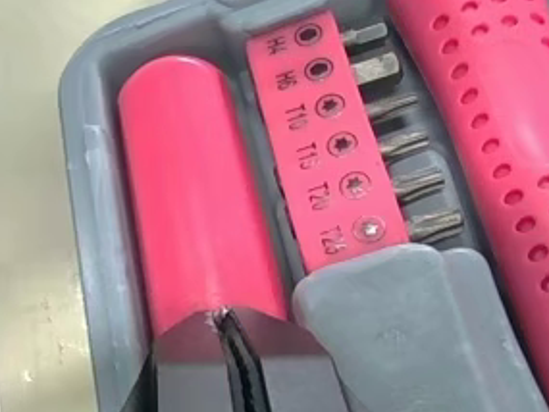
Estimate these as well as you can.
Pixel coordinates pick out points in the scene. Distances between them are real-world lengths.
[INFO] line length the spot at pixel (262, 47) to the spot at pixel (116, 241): 4 centimetres
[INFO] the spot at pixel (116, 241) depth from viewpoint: 12 centimetres
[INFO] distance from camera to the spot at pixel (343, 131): 12 centimetres
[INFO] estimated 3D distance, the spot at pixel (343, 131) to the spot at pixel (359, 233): 2 centimetres
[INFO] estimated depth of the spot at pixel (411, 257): 11 centimetres
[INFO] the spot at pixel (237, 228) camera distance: 12 centimetres
